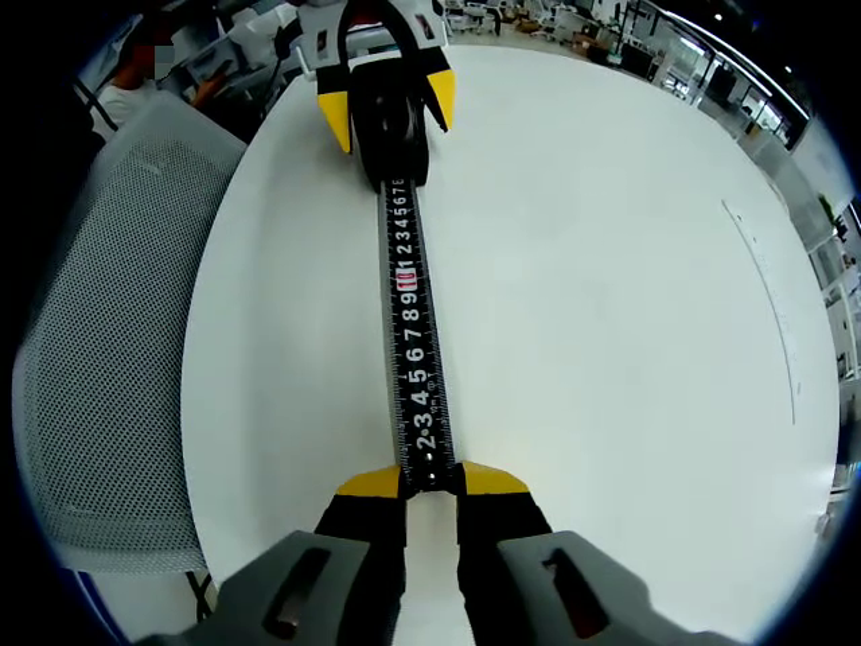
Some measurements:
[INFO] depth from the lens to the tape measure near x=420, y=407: 12.1 centimetres
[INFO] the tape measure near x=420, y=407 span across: 2.2 centimetres
